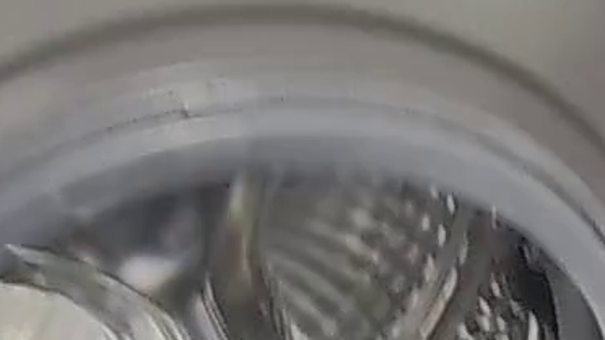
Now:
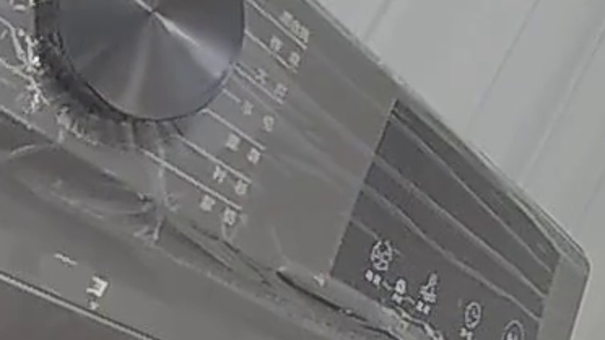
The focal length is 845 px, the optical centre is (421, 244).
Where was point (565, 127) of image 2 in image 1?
out of view
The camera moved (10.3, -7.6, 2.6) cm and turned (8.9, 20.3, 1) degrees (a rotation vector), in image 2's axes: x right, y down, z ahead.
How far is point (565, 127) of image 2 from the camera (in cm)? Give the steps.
In image 1: out of view, so can't triangulate
Estimated depth ≈ 130.7 cm
